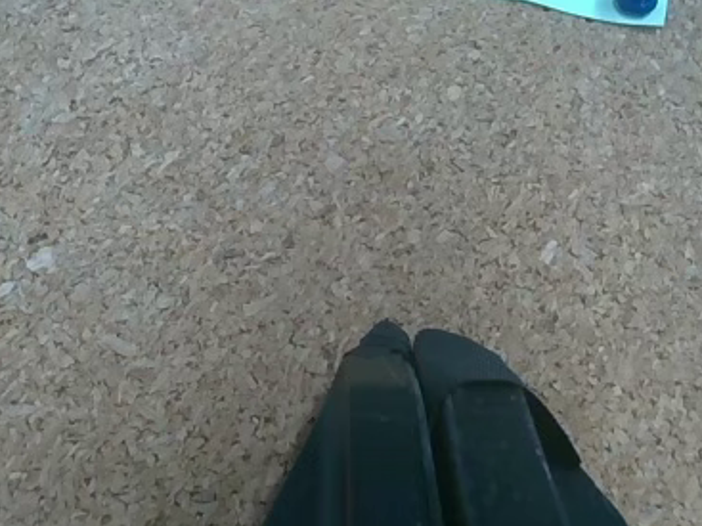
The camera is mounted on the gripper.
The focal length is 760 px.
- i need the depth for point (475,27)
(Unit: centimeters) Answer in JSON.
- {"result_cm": 14.6}
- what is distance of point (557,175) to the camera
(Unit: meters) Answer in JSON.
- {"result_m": 0.126}
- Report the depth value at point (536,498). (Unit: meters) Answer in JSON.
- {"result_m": 0.064}
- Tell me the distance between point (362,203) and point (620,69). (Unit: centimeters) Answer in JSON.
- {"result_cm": 5.9}
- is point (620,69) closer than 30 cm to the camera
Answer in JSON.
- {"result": true}
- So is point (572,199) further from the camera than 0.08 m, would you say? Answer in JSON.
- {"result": true}
